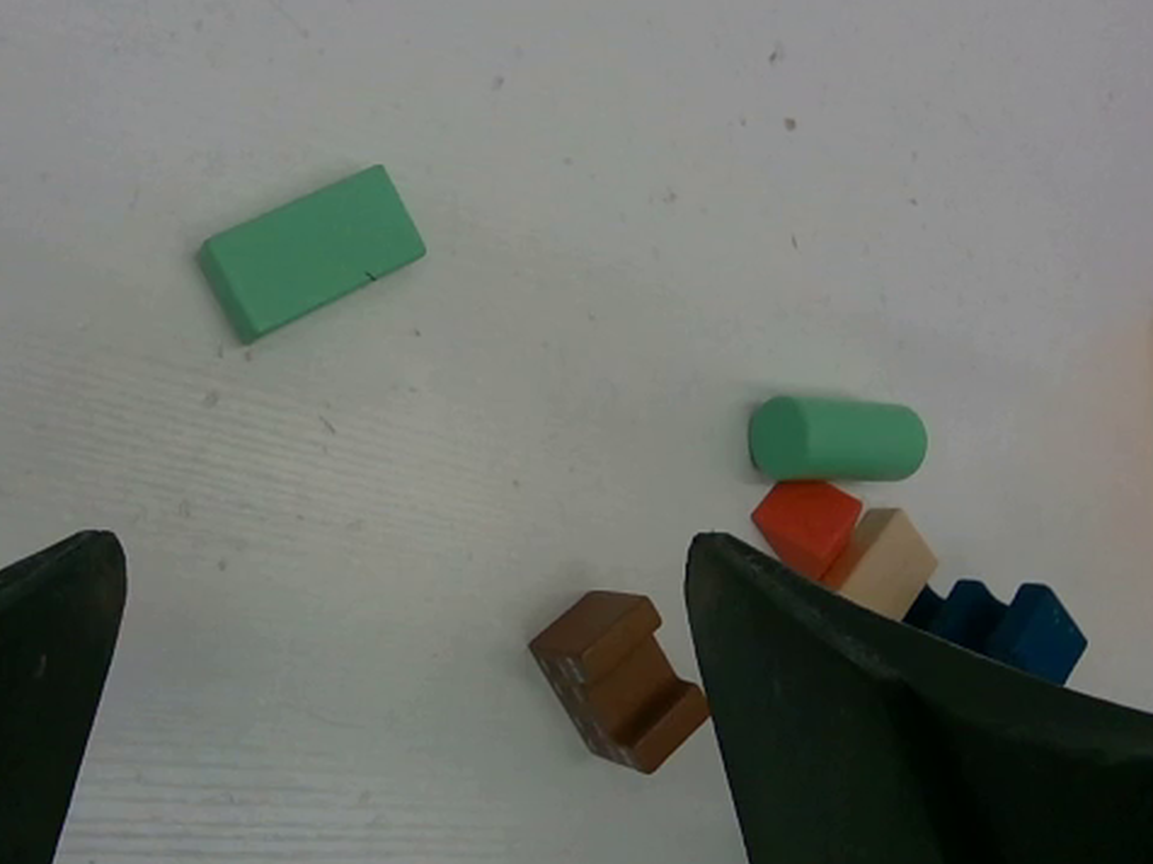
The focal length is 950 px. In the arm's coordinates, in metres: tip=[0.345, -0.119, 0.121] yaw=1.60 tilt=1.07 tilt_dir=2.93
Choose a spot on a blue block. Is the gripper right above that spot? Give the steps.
Blue block: pixel (1040, 640)
Going straight down, the gripper lands at: (230, 604)
Error right in the image ≈ 0.265 m
Error up in the image ≈ -0.012 m
Image right, in the arm's axes = (cos(yaw), sin(yaw)) = (cos(1.60), sin(1.60)) = (-0.029, 1.000)
Image up, in the arm's axes = (-sin(yaw), cos(yaw)) = (-1.000, -0.029)
Move = error right · image right + error up · image up = 0.265 · (-0.029, 1.000) + (-0.012) · (-1.000, -0.029) = (0.004, 0.265) m
New position = tip + move = (0.345, -0.119) + (0.004, 0.265) = (0.349, 0.146) m
Distance to move = √(0.004² + 0.265²) = 0.265 m
Lined up (within 0.02 m)? 0.265 ≥ 0.02, so no
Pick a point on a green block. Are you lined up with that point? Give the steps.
Green block: pixel (301, 255)
Going straight down, the gripper lands at: (230, 604)
Error right in the image ≈ 0.012 m
Error up in the image ≈ 0.095 m
Image right, in the arm's axes = (cos(yaw), sin(yaw)) = (cos(1.60), sin(1.60)) = (-0.029, 1.000)
Image up, in the arm's axes = (-sin(yaw), cos(yaw)) = (-1.000, -0.029)
Move = error right · image right + error up · image up = 0.012 · (-0.029, 1.000) + 0.095 · (-1.000, -0.029) = (-0.095, 0.009) m
New position = tip + move = (0.345, -0.119) + (-0.095, 0.009) = (0.250, -0.110) m
Distance to move = √((-0.095)² + 0.009²) = 0.095 m
Lined up (within 0.02 m)? 0.095 ≥ 0.02, so no
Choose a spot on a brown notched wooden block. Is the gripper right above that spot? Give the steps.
Brown notched wooden block: pixel (635, 712)
Going straight down, the gripper lands at: (230, 604)
Error right in the image ≈ 0.118 m
Error up in the image ≈ -0.031 m
Image right, in the arm's axes = (cos(yaw), sin(yaw)) = (cos(1.60), sin(1.60)) = (-0.029, 1.000)
Image up, in the arm's axes = (-sin(yaw), cos(yaw)) = (-1.000, -0.029)
Move = error right · image right + error up · image up = 0.118 · (-0.029, 1.000) + (-0.031) · (-1.000, -0.029) = (0.028, 0.119) m
New position = tip + move = (0.345, -0.119) + (0.028, 0.119) = (0.373, 0.000) m
Distance to move = √(0.028² + 0.119²) = 0.122 m
Lined up (within 0.02 m)? 0.122 ≥ 0.02, so no
